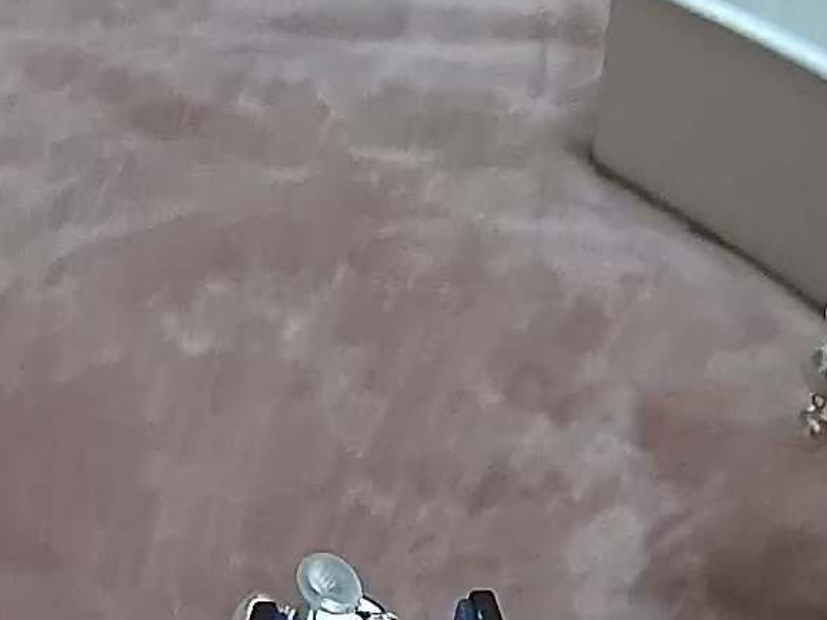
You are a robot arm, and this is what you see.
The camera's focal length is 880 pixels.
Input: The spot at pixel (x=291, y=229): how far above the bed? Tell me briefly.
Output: Its height is 0mm.
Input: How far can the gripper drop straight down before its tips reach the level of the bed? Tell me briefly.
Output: I'd estimate 76mm.
